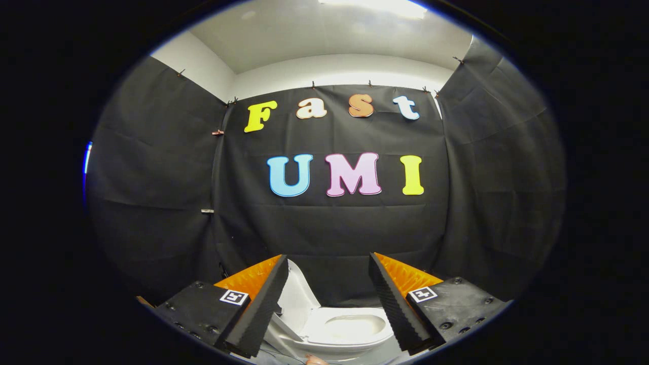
Input: Is the toilet lid at (299, 299) farther from the camera than pixel (354, 95), or is it the other way around?
Output: pixel (354, 95)
Input: How much further from the camera does pixel (374, 100) appear to be than pixel (214, 174)? Roughly is fine.
Output: about 18 centimetres
Input: Give me the depth of pixel (357, 193). Roughly is fine.
Output: about 108 centimetres
Input: Please tell me the depth of pixel (189, 178) as seen from the camera. Roughly is fine.
Output: about 86 centimetres
